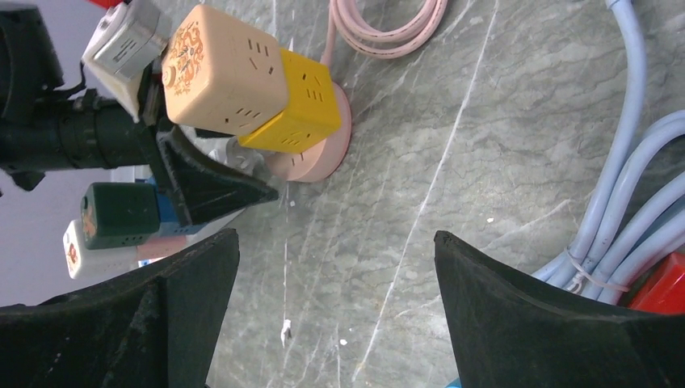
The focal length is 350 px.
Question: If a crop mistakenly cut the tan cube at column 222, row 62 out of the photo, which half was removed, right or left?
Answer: left

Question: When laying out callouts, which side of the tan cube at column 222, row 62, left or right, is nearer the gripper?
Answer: right

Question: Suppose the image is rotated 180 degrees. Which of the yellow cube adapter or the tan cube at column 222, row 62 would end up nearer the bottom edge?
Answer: the tan cube

